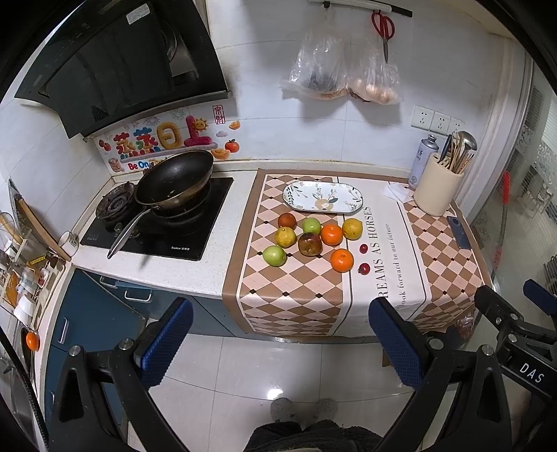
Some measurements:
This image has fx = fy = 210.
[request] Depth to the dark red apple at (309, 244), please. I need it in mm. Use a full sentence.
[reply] The dark red apple at (309, 244) sits 562 mm from the camera.
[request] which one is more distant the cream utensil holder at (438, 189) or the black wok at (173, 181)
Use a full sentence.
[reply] Between the cream utensil holder at (438, 189) and the black wok at (173, 181), the more distant from the lens is the black wok.
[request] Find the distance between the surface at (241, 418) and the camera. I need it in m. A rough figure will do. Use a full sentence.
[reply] From the viewpoint of this photo, the surface at (241, 418) is 0.85 m away.
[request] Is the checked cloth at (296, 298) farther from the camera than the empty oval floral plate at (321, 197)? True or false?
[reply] false
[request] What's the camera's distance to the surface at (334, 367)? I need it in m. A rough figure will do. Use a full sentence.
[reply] From the viewpoint of this photo, the surface at (334, 367) is 1.04 m away.
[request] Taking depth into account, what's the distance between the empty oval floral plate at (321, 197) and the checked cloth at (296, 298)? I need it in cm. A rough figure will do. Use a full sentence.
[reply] The segment joining the empty oval floral plate at (321, 197) and the checked cloth at (296, 298) has a length of 39 cm.
